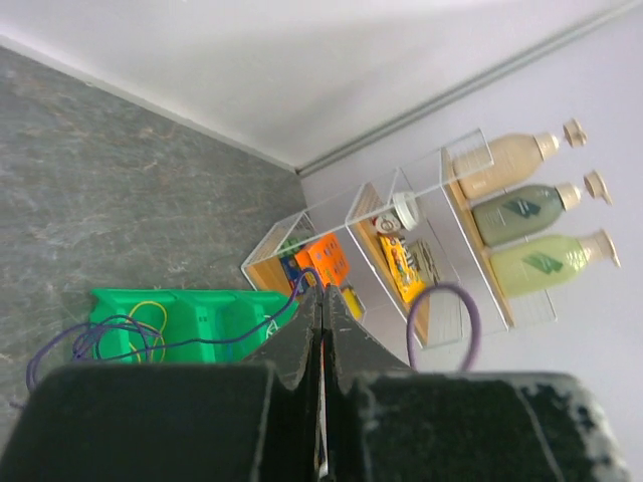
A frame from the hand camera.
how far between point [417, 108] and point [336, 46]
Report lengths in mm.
around 339mm
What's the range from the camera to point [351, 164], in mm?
around 1083mm
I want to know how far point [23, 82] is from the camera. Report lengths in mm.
around 522mm
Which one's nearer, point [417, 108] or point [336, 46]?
point [336, 46]
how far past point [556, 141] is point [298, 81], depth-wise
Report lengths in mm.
around 139mm
